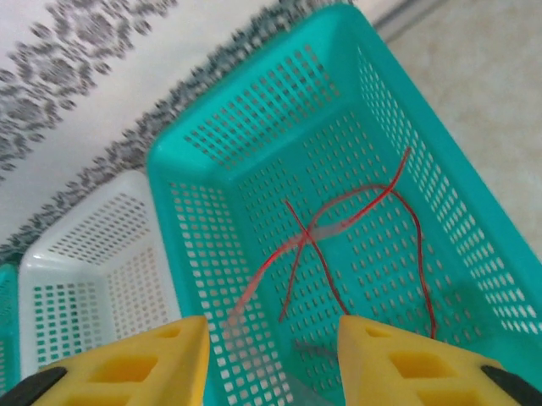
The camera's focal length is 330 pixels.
Query: How far does pixel 53,14 lie from the point of view of this shot? [cm]
Result: 27.2
Query: How far is pixel 87,226 from where the picture was taken? [cm]
Result: 43.7
Query: From the camera, how far is pixel 510,306? [cm]
Result: 22.5
